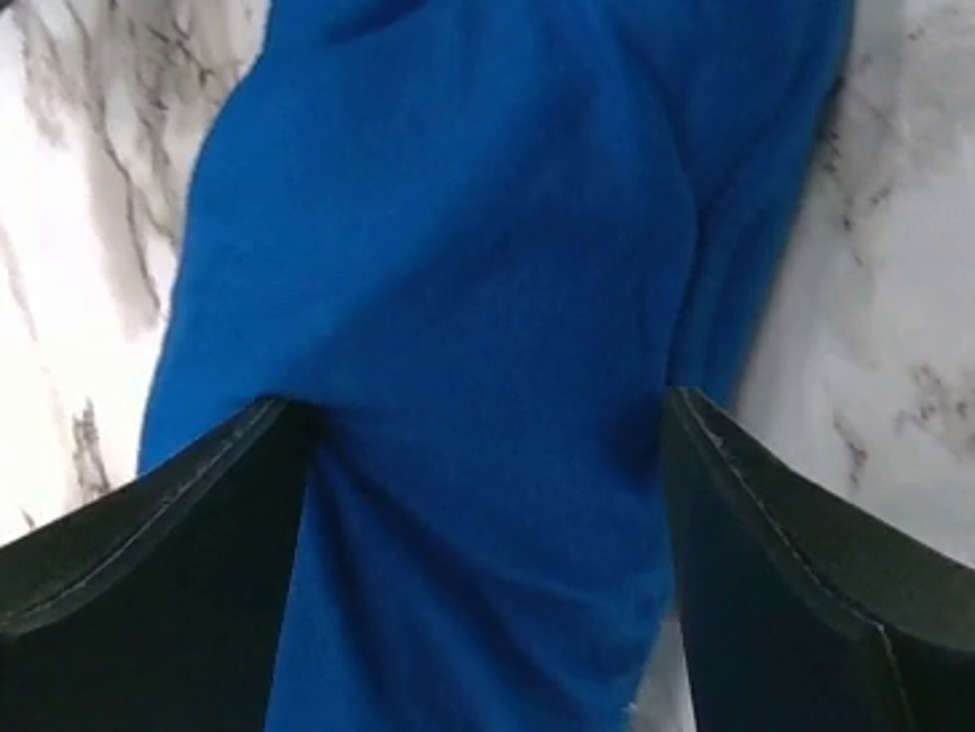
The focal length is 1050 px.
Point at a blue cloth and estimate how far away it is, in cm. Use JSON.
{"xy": [496, 186], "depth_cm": 14.2}
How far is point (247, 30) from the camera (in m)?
0.24
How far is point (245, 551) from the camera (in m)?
0.12
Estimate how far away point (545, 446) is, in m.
0.15
